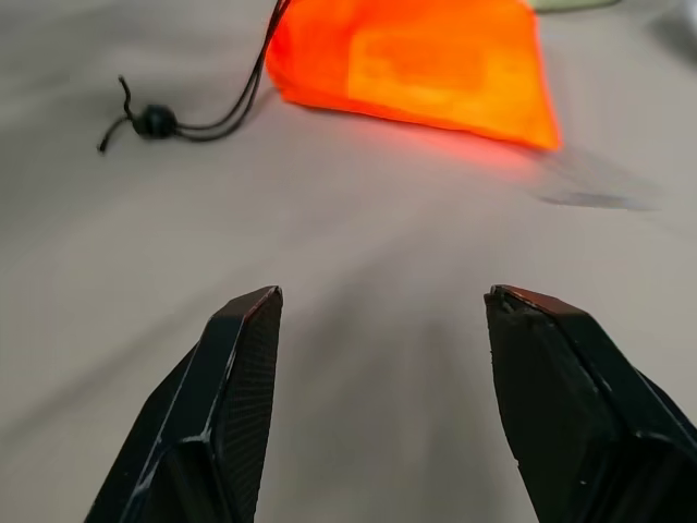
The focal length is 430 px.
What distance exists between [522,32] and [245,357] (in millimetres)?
274

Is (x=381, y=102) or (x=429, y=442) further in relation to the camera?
(x=381, y=102)

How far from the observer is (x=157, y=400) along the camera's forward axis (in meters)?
0.063

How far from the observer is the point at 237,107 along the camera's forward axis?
9.70 inches

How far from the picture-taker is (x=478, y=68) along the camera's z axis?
22.9 cm

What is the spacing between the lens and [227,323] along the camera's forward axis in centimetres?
7.4

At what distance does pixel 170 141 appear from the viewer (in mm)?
226

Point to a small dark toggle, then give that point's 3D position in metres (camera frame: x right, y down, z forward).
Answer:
[156,120], at (-0.096, -0.074, 0.220)

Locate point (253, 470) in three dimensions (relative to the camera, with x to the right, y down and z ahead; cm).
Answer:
(-1.5, 3.5, 7.1)

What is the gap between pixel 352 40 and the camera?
0.228 m

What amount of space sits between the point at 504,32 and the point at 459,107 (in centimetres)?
7.2

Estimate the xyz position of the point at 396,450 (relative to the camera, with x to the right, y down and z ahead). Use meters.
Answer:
(0.013, 0.046, 0.104)

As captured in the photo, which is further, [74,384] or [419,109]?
[419,109]

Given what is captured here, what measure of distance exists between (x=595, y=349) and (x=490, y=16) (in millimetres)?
257

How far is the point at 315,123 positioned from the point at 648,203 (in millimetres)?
182

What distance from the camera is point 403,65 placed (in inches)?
8.89

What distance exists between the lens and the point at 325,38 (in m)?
0.226

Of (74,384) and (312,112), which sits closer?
(74,384)
